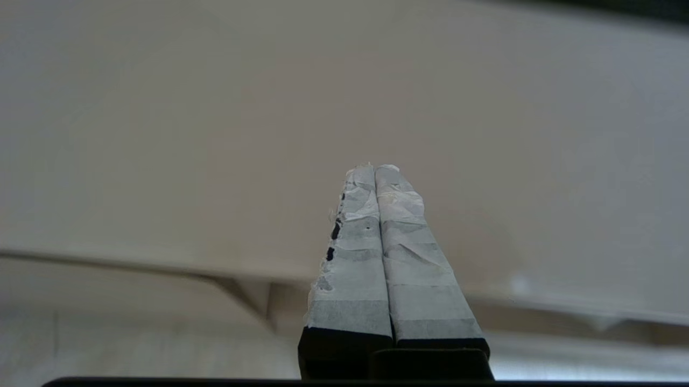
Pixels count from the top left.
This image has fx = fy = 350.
Measured from the camera, the spot at <438, 222> is 24 cm away.
In the depth comparison of the spot at <647, 28> and the spot at <623, 250>, the closer one is the spot at <623, 250>.
The depth of the spot at <489, 252> is 24 cm.
The z-distance from the camera to the spot at <137, 228> is 22 cm.
A string stretched from the spot at <438, 222> to the spot at <489, 252> would measure 4 cm.
Measured from the camera, the spot at <96, 214> is 22 cm away.
